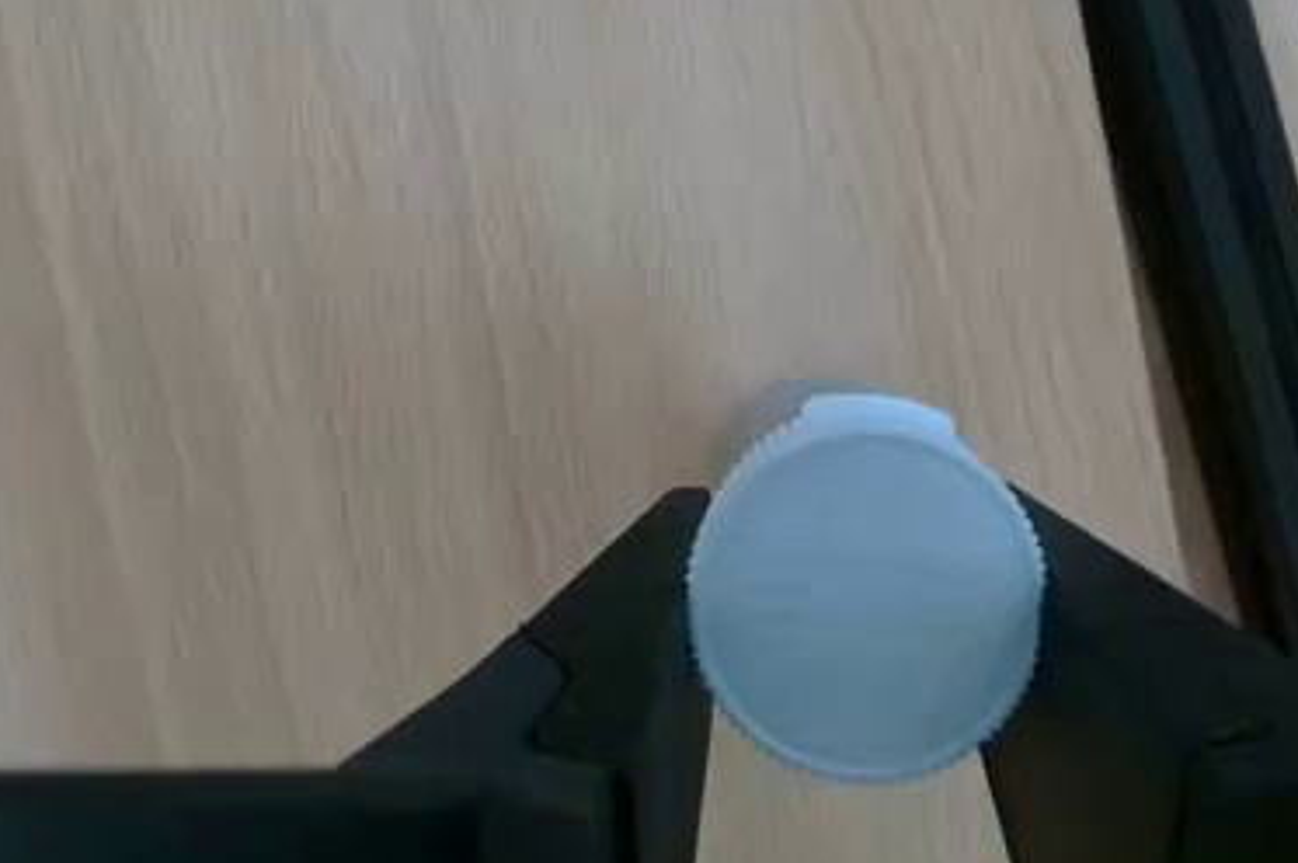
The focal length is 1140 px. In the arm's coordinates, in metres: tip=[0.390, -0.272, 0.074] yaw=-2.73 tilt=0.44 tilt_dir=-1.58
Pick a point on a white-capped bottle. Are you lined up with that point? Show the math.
White-capped bottle: at (864, 586)
Where the gripper would land: (829, 536)
Error right in the image ≈ -0.004 m
Error up in the image ≈ 0.000 m
Image right, in the arm's axes = (cos(yaw), sin(yaw)) = (cos(-2.73), sin(-2.73)) = (-0.916, -0.400)
Image up, in the arm's axes = (-sin(yaw), cos(yaw)) = (0.400, -0.916)
Move = error right × image right + error up × image up = -0.004 × (-0.916, -0.400) + 0.000 × (0.400, -0.916) = (0.004, 0.002) m
Target = tip + move = (0.390, -0.272) + (0.004, 0.002) = (0.394, -0.270) m
Length of the move = √(0.004² + 0.002²) = 0.004 m
Lined up (within 0.02 m)? 0.004 < 0.02, so yes
